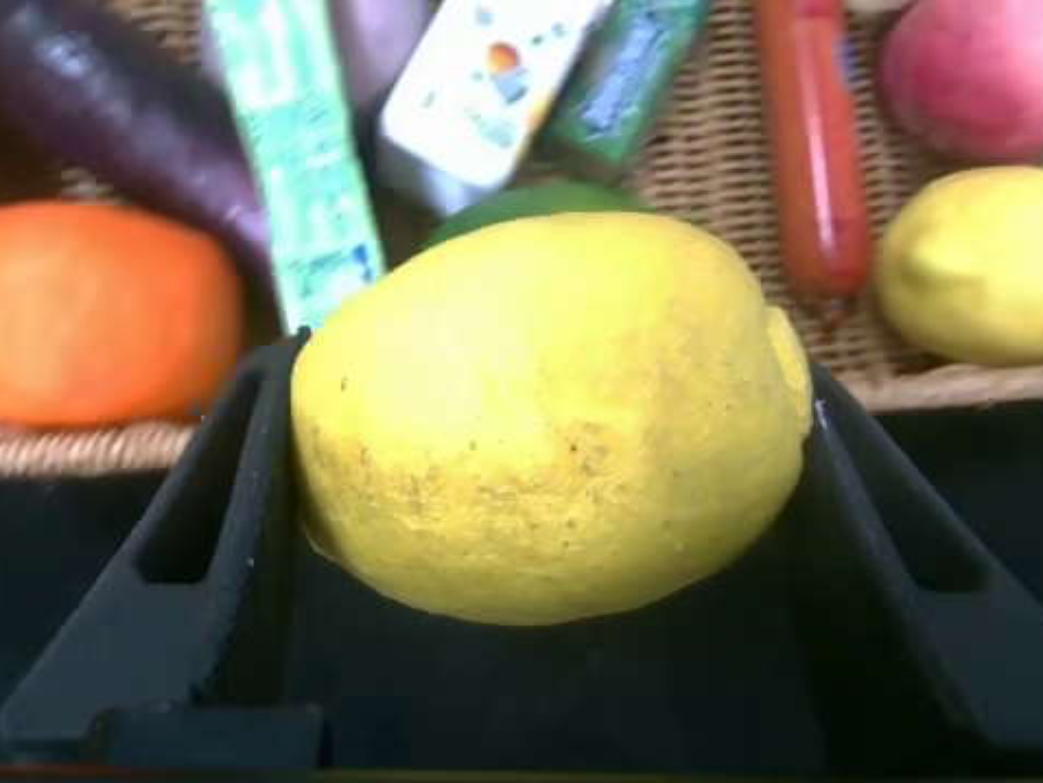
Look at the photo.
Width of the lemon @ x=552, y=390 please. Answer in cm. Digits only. 7.0
